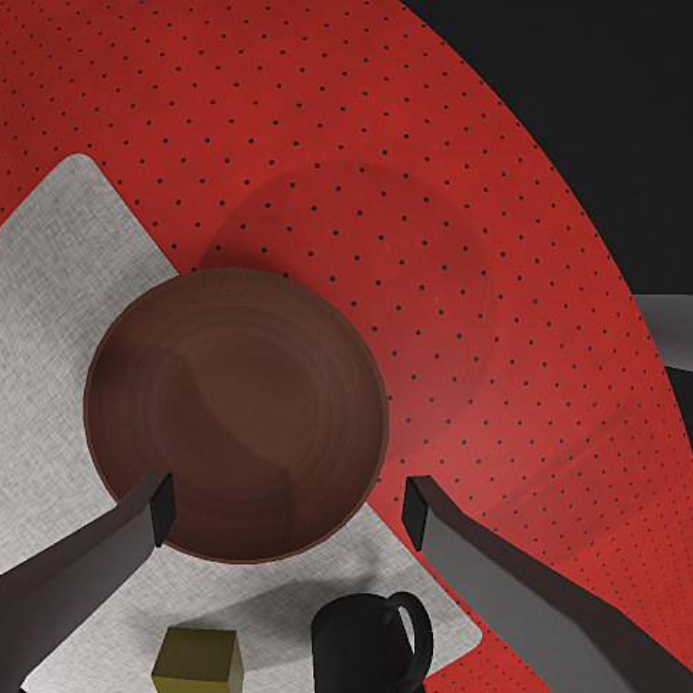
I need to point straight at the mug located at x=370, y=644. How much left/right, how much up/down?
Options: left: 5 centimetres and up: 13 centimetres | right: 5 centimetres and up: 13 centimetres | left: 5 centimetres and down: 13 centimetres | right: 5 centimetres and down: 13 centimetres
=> right: 5 centimetres and down: 13 centimetres
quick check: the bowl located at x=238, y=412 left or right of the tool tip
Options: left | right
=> left
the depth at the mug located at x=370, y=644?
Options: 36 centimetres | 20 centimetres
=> 20 centimetres
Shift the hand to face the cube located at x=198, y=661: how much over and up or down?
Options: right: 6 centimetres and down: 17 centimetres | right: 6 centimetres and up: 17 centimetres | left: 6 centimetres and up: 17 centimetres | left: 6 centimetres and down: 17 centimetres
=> left: 6 centimetres and down: 17 centimetres
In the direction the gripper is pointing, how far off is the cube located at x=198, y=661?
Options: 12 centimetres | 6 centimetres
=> 6 centimetres
